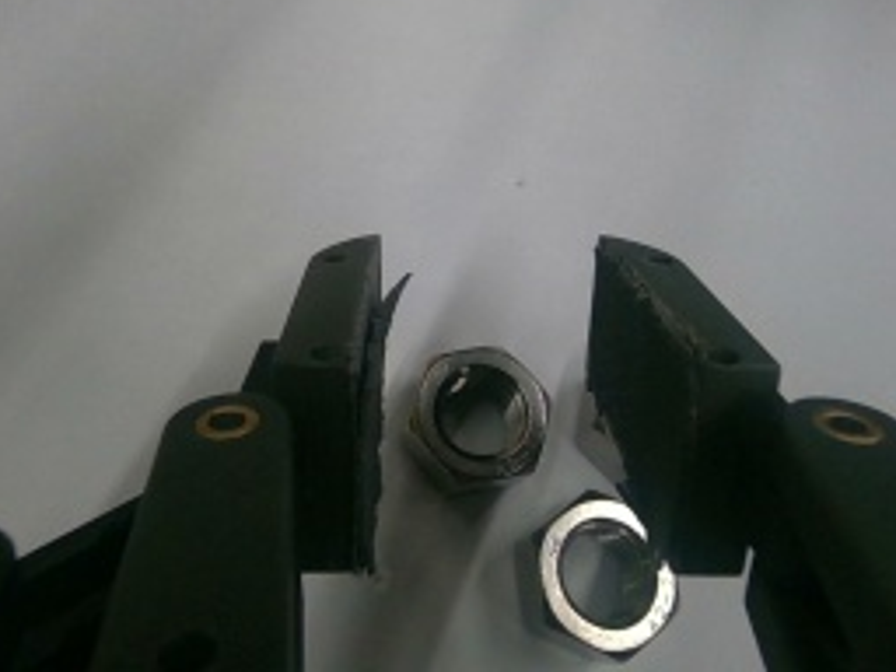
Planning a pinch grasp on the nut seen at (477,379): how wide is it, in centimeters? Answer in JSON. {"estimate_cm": 2.1}
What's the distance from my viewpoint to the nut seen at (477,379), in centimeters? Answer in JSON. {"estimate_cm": 12.2}
